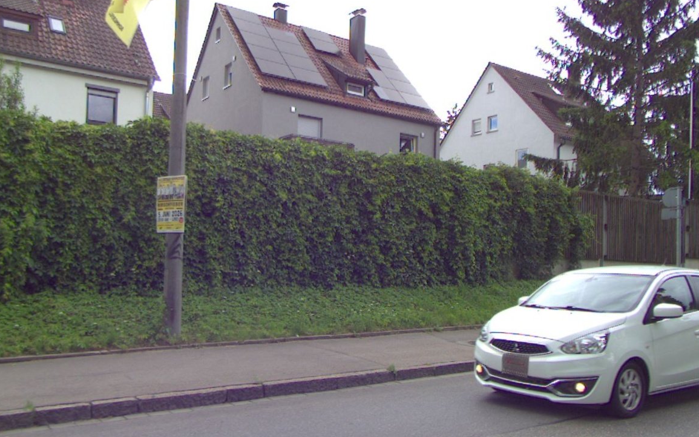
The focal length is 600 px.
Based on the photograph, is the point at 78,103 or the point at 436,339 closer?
the point at 436,339

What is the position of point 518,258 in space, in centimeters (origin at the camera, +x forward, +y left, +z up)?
(1760, -473, -109)

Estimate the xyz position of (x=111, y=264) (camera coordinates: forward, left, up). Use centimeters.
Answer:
(1013, 422, -78)

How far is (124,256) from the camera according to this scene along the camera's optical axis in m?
10.3

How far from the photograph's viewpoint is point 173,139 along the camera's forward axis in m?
9.03

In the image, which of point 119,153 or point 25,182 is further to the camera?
point 119,153

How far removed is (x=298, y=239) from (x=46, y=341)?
5.73 metres

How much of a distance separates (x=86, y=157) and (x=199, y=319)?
11.6ft

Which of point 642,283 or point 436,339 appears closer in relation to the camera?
point 642,283

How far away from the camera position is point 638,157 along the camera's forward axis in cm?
2683

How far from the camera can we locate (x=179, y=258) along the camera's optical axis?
10.7 metres

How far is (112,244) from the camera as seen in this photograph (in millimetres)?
10177

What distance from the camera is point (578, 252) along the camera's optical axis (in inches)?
749

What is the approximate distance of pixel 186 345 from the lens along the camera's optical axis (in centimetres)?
854

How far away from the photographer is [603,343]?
6579 mm

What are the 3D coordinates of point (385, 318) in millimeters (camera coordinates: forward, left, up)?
(11590, -662, -1851)

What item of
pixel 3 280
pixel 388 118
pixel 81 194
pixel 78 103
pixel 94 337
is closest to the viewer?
pixel 94 337

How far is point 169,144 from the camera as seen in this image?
901 centimetres

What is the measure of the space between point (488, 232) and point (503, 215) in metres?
1.05

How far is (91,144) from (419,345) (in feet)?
21.4

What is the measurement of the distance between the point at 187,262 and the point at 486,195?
8377mm

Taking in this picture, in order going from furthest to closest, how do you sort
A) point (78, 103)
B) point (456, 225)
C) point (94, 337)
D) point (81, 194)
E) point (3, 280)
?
point (78, 103) → point (456, 225) → point (81, 194) → point (3, 280) → point (94, 337)

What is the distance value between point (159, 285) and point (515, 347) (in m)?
6.33
